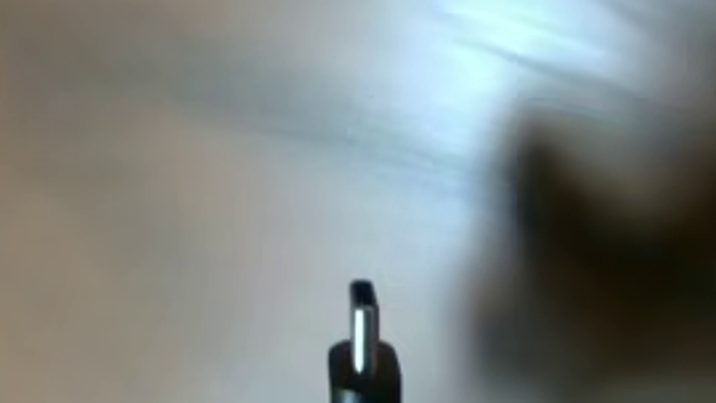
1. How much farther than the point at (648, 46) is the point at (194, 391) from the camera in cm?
Around 5.9 cm deeper.
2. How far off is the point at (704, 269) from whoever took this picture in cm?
Roughly 8.3 cm from the viewpoint.
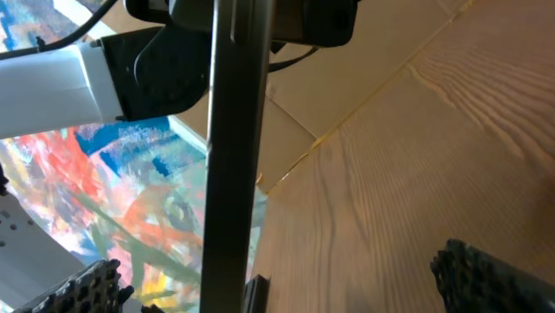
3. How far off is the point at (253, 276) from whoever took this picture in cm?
Roughly 60.2 cm from the viewpoint.
